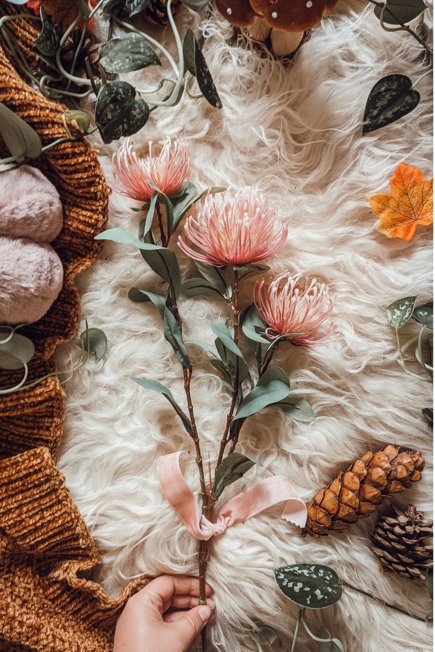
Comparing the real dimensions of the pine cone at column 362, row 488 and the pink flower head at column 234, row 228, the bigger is the pine cone.
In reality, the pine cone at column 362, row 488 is 2.1 inches wide.
